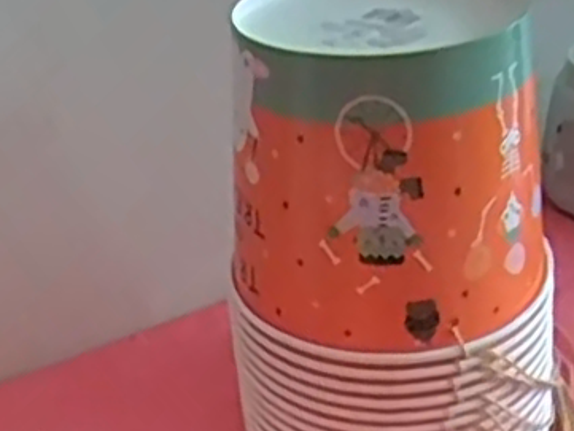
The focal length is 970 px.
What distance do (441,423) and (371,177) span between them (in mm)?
127

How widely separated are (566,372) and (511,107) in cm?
21.2

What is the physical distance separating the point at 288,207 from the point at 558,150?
33.6 centimetres

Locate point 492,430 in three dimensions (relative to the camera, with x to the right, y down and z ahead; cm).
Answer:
(9.6, 10.0, 45.1)

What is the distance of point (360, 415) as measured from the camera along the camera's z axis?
1.477 feet

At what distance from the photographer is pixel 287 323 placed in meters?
0.439

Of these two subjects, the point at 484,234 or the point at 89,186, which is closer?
the point at 484,234

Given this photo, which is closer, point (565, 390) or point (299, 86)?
point (299, 86)

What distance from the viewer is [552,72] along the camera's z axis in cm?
67.6

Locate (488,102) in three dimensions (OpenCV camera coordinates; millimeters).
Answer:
(81, -45, 390)

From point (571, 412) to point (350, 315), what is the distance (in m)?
0.174

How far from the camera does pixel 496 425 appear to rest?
45.2 centimetres

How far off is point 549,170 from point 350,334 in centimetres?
33.7

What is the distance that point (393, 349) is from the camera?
42.0 centimetres

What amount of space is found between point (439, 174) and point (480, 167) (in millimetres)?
21

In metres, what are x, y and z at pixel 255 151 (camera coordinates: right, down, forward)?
(-0.014, -0.028, 0.422)

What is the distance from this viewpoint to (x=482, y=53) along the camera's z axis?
0.386 m

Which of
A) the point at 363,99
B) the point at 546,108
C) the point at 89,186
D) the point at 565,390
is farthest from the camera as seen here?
the point at 546,108

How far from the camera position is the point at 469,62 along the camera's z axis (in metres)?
0.382

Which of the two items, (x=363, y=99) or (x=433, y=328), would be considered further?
(x=433, y=328)

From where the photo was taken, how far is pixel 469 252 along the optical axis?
410mm

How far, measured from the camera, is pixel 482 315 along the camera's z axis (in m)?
0.426

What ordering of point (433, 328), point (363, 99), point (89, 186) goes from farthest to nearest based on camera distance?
point (89, 186) → point (433, 328) → point (363, 99)
